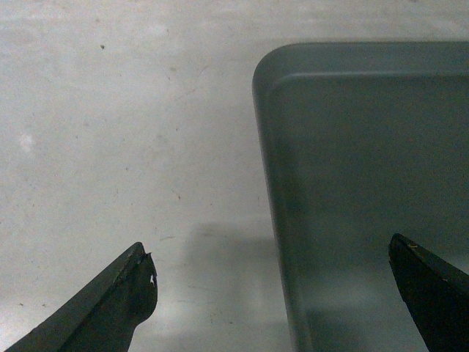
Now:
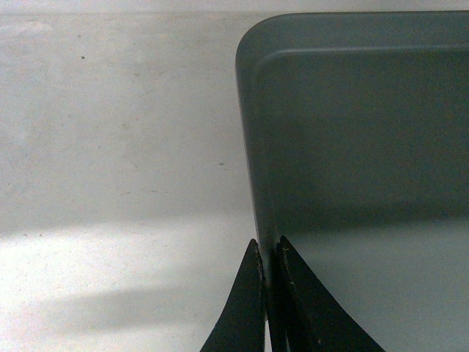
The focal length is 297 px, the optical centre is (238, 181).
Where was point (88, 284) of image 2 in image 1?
out of view
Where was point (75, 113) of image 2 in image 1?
[94, 120]
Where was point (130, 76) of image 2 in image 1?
[164, 71]
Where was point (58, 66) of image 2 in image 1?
[72, 57]
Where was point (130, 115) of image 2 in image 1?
[166, 124]
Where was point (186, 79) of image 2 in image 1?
[237, 76]
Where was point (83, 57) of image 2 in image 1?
[102, 46]
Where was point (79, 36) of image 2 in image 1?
[98, 20]
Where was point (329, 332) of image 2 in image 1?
on the gripper
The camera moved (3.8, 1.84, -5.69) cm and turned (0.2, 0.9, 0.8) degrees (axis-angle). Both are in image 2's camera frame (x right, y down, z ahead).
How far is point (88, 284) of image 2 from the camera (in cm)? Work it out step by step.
In image 1: out of view, so can't triangulate
Depth by eye ~ 15.9 cm
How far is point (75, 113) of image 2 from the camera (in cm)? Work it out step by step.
In image 1: (94, 120)
Lens distortion: small
Corrected for the turn = (94, 120) rotated by (-0.2, -0.9, -0.8) degrees = (87, 123)
Parallax in x = 87 - 75 = 12 px
Pixels from centre = 87 - 238 = -151 px
Depth = (focal length * move right - pixels from centre * move ahead) / parallax = (297 * 3.8 - (-151) * (-5.69)) / 12 = (1128.6 - 859.19) / 12 = 269.41 / 12 = 22.5 cm
